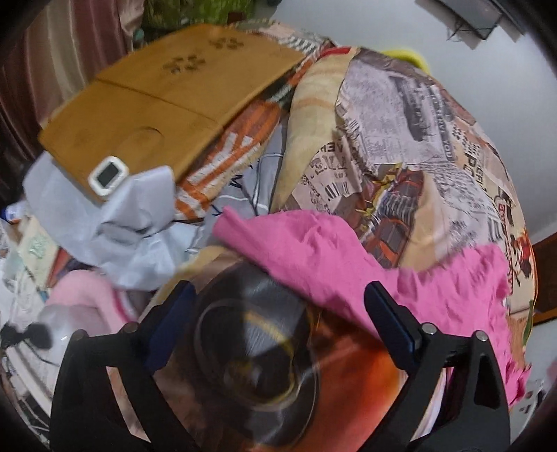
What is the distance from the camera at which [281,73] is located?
13.18 inches

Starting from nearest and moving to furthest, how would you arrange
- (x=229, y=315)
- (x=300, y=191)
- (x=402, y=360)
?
(x=402, y=360)
(x=229, y=315)
(x=300, y=191)

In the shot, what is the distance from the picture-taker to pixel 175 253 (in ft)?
0.698

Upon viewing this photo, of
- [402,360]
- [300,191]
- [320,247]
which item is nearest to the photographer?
[402,360]

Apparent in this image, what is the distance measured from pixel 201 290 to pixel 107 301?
0.547 ft

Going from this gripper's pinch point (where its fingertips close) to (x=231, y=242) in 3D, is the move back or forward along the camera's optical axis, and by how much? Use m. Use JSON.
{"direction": "forward", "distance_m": 0.035}

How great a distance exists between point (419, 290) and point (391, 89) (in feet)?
1.369

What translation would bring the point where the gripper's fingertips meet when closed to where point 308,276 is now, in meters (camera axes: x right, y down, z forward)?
(0.021, 0.002, 0.017)

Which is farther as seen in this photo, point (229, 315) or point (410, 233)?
point (410, 233)

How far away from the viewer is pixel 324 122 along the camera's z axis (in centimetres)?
24.3

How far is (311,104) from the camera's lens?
27.0 centimetres

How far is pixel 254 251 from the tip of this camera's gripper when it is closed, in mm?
36

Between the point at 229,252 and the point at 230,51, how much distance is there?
41.6 cm

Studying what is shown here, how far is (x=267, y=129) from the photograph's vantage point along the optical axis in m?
0.312

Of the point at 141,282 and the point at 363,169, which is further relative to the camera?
the point at 363,169

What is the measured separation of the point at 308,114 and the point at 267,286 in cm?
22.4

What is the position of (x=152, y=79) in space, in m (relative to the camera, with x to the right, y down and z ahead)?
(-0.213, -0.243, 0.250)

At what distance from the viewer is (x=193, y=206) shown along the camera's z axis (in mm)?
250

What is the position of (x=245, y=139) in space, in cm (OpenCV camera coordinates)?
(-4.9, -12.3, 29.1)

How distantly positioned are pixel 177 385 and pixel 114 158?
0.232 meters

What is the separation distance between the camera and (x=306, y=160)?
221mm

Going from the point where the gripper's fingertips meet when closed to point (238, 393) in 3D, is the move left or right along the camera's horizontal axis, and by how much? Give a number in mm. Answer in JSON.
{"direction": "left", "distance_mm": 29}

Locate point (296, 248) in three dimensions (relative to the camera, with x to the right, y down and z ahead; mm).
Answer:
(13, 18, 159)

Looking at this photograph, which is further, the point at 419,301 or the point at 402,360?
the point at 419,301

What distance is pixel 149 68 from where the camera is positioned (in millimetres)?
259

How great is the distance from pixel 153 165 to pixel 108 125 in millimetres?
121

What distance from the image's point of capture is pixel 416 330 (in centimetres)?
6.4
